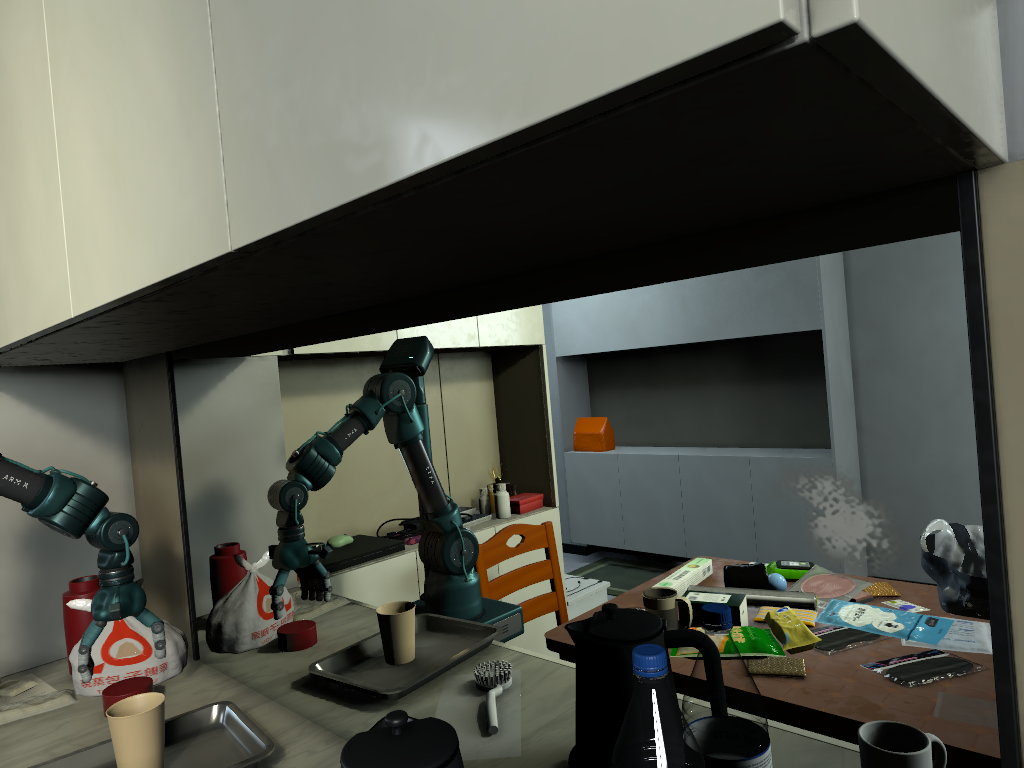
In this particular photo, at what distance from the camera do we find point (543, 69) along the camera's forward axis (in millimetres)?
331

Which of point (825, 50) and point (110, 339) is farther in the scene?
point (110, 339)

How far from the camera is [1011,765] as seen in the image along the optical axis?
50.2 centimetres

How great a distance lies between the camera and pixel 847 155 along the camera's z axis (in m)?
0.432

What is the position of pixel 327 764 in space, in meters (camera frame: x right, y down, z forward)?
(-0.288, 0.594, 1.080)

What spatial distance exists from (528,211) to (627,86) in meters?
0.211

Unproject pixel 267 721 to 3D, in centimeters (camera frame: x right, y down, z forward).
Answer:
(-43.8, 60.5, 124.0)

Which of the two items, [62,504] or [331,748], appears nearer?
[331,748]

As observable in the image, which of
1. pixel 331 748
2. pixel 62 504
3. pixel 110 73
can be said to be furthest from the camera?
pixel 62 504

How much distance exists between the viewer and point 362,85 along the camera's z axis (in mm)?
431

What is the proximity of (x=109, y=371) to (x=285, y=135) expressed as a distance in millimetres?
1522

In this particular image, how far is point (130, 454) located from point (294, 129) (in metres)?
1.568

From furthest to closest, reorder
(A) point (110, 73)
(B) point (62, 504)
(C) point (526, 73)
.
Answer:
(B) point (62, 504) > (A) point (110, 73) > (C) point (526, 73)

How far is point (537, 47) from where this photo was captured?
333mm

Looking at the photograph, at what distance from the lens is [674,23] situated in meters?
0.283

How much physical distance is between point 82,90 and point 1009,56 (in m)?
0.909

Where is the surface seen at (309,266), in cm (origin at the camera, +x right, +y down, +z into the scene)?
(-19.2, -11.1, 65.6)

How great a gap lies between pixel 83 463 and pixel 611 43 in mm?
1804

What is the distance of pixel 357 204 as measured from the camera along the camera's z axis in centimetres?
45.7

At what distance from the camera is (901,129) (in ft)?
1.276

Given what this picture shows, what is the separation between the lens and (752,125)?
0.361 m

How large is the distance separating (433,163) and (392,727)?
573mm

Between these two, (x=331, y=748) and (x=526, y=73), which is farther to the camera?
(x=331, y=748)
